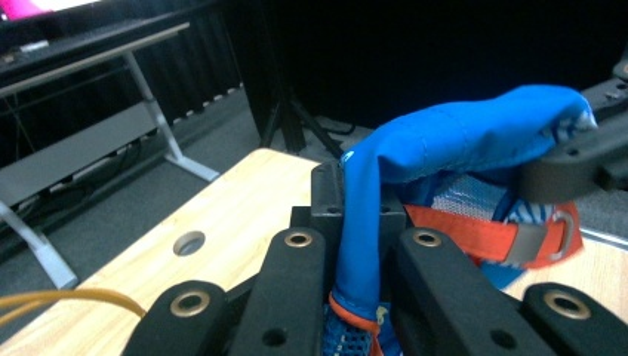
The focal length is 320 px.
- How much is the distance from the point seen at (473, 235) to point (560, 30)?
- 46.8 inches
- Okay, point (397, 251) versus point (560, 30): which one's closer to the camera?
- point (397, 251)
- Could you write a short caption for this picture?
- A robot gripper handles a piece of blue fabric over a wooden tabletop.
- which is nearer, the blue fabric seen at (459, 137) or the point seen at (473, 235)
- the blue fabric
- Next, the distance between point (265, 25) and the blue fabric seen at (459, 137).
- 54.1 inches
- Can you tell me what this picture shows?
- It shows a close-up of black gripper parts around a blue fabric item with orange trim above a light wooden table, with another table and dark curtains or panels behind.
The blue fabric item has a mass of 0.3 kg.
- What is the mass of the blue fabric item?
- The blue fabric item has a mass of 0.3 kg.
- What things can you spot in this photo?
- I can see black gripper parts, a blue fabric item with orange trim, a light wooden tabletop with a round hole, a yellow cable, another table and a grey floor.
